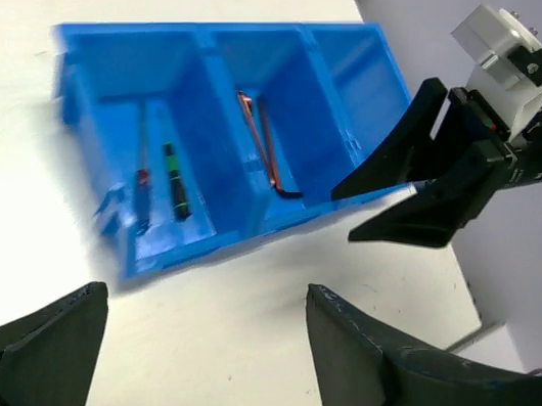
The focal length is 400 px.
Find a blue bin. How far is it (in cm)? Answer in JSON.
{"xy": [330, 84], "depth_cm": 49.9}
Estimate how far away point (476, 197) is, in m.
0.283
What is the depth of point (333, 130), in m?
0.495
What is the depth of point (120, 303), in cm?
43.7
